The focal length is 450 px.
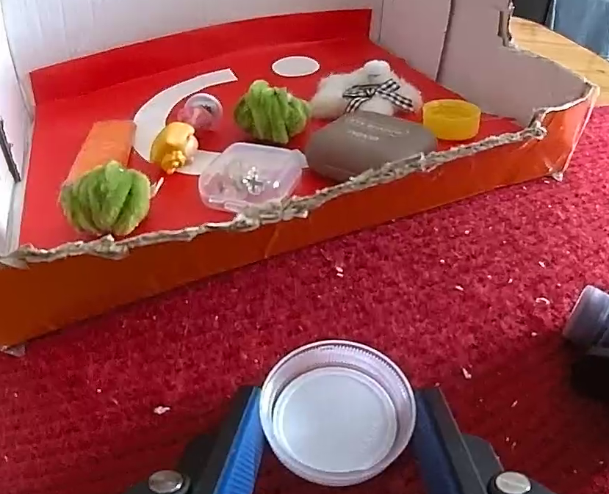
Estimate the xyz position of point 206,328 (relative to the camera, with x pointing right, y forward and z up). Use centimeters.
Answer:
(-3.2, 14.0, -2.6)

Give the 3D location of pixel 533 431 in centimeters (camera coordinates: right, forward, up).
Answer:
(6.8, 11.3, -5.4)

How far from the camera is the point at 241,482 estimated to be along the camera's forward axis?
0.08 m

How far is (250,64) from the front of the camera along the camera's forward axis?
0.29 m

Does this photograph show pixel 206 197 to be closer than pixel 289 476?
No

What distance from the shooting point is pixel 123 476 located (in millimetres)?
103

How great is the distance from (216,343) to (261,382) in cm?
2.0

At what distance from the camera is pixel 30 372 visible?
0.12 meters

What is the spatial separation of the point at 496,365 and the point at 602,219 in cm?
11.5

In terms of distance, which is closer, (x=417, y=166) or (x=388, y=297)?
(x=417, y=166)

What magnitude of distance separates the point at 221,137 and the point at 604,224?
0.19m

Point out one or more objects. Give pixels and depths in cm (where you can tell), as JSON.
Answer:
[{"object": "yellow cap", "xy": [452, 117], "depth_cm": 22.1}, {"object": "red cloth", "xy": [411, 253], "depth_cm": 16.5}, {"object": "clear round plastic lid", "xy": [338, 422]}, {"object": "white plush", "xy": [367, 88], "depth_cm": 23.7}, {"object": "torn orange cardboard box", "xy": [264, 246], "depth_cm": 15.1}, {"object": "grey case", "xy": [371, 139], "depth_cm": 17.8}]

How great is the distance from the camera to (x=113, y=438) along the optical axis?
11.1 centimetres

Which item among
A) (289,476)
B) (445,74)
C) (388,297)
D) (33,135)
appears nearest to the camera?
(289,476)

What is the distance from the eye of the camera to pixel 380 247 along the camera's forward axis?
0.17m

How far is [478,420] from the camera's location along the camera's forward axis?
116 millimetres

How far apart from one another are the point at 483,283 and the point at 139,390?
12.2cm

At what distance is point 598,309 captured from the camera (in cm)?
12.1
